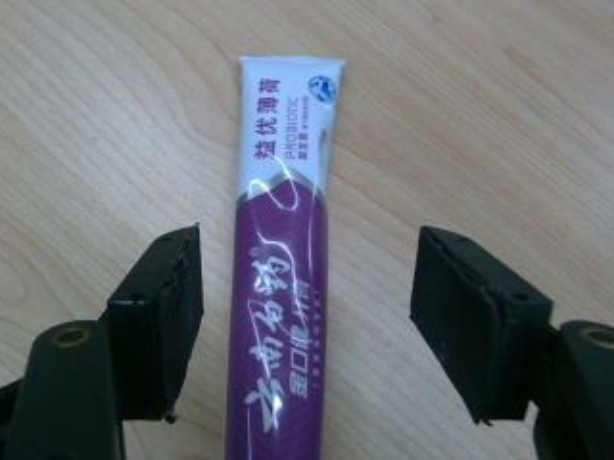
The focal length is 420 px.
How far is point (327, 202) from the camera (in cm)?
17.1
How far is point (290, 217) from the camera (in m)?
0.15
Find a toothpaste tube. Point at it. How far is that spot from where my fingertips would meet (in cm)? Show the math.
Where the fingertips would meet: pixel (306, 254), depth ≈ 11.2 cm
Toothpaste tube: pixel (284, 288), depth ≈ 13.8 cm
Forward = object depth - fingertip depth = 13.8 - 11.2 = 2.6 cm
Right of the fingertips ≈ -0.5 cm
Down from the fingertips ≈ 1.3 cm
Distance = √(forward² + right² + down²) = √(2.6² + (-0.5)² + 1.3²) = 2.9 cm
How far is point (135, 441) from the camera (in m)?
0.14
